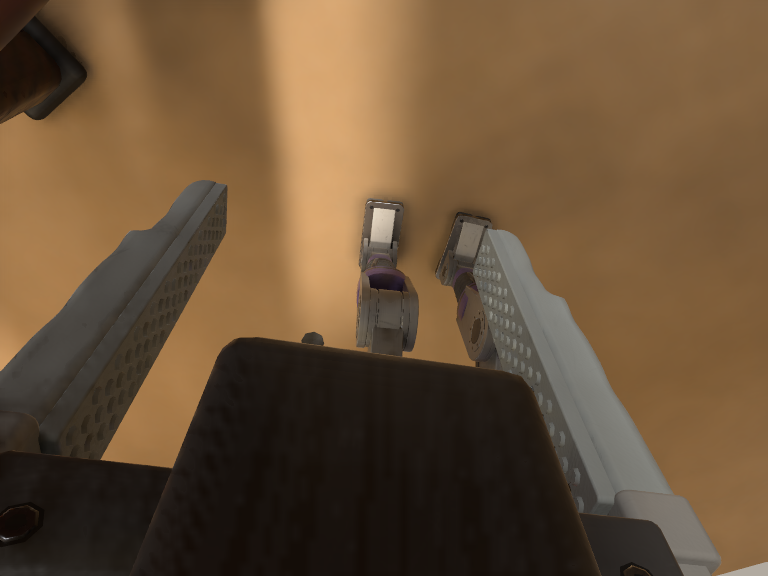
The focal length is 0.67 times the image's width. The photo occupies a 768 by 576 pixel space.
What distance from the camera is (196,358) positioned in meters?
1.43

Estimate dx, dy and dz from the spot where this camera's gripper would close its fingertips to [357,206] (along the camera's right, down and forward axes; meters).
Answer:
(-0.050, -0.164, 1.003)

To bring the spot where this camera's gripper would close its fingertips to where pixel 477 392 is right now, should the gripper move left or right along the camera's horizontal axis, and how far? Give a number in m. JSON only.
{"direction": "right", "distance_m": 0.018}

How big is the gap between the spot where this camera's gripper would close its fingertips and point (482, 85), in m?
0.95

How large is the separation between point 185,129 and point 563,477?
1161 mm

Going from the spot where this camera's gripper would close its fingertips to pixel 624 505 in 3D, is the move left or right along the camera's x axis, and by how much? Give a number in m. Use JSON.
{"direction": "right", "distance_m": 0.046}

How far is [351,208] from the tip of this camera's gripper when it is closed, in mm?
1020

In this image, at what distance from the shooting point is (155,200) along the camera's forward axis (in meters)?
1.16

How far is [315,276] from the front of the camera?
1.28m

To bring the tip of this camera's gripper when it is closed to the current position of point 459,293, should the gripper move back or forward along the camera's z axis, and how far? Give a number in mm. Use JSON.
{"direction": "forward", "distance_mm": 869}

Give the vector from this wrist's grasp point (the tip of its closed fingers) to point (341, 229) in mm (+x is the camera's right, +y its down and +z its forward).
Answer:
(-89, -116, 1036)

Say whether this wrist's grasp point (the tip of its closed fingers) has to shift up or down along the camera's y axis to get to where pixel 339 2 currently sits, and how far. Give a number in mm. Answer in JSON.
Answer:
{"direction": "up", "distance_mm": 494}

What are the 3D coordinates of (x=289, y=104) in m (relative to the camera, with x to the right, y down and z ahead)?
(-0.188, -0.365, 1.042)

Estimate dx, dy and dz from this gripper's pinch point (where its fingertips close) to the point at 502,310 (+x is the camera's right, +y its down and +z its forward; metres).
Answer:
(0.040, 0.024, -0.029)

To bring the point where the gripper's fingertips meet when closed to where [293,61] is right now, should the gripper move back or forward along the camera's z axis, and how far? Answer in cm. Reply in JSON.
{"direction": "forward", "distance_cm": 82.8}

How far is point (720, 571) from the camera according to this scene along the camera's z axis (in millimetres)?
2101

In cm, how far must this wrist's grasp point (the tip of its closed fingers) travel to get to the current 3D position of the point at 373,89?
93.5

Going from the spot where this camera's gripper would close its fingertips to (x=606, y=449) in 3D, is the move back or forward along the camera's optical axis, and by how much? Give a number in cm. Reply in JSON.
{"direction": "back", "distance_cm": 7.6}

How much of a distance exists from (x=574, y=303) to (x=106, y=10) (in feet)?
3.89

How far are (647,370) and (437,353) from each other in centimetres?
59.4
